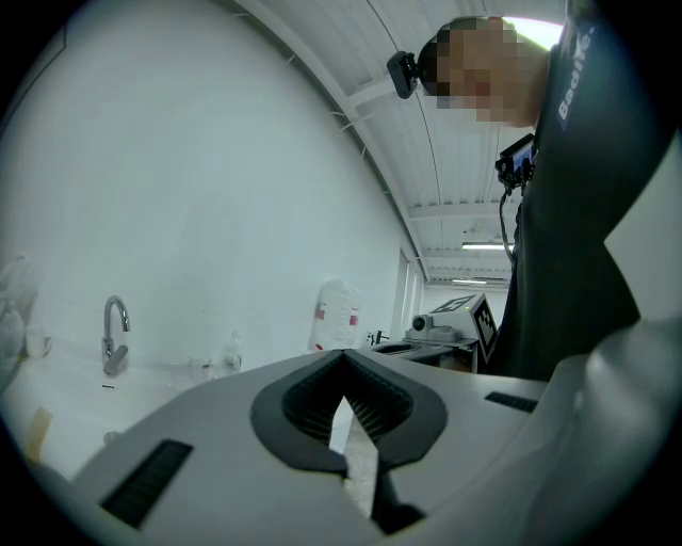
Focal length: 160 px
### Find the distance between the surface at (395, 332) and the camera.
The surface at (395, 332) sits about 120.4 in away.

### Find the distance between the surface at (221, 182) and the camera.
The surface at (221, 182) sits about 21.2 in away.

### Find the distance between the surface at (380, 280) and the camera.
The surface at (380, 280) sits about 81.2 in away.

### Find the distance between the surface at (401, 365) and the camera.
The surface at (401, 365) sits about 3.2 in away.

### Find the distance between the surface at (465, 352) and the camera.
The surface at (465, 352) sits about 5.2 in away.

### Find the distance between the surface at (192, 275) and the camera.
The surface at (192, 275) sits about 18.9 in away.

